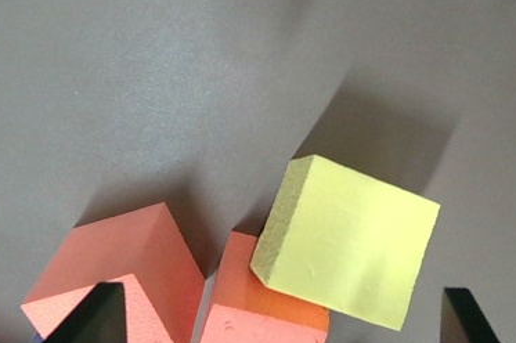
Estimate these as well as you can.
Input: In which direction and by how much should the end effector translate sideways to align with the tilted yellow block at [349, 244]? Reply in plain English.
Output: 2.4 centimeters right or so.
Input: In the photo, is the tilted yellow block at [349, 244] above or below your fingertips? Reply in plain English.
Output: In the photo, the tilted yellow block at [349, 244] is above the fingertips.
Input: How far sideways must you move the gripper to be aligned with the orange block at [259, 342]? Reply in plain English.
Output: About 1.9 centimeters left.
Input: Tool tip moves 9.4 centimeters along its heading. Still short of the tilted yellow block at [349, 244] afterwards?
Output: No
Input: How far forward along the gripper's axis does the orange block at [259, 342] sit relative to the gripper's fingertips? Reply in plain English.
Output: 9.6 centimeters more.
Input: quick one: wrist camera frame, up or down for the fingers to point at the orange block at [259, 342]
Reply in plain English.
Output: Direction: down.
